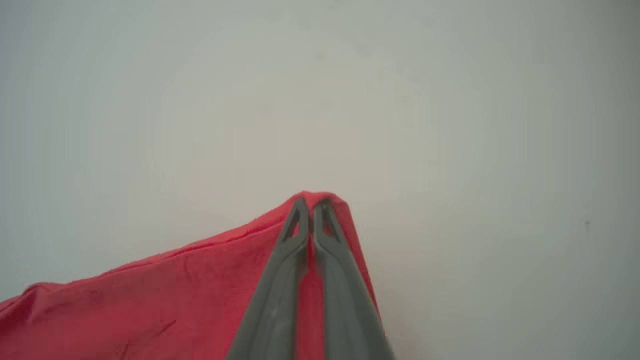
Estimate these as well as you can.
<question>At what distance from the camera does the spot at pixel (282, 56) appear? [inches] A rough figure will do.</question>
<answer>11</answer>
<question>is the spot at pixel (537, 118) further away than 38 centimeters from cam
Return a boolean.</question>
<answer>False</answer>
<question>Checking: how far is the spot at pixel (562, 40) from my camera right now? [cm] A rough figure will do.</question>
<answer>23</answer>
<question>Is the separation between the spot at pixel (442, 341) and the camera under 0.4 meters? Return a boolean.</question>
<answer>True</answer>
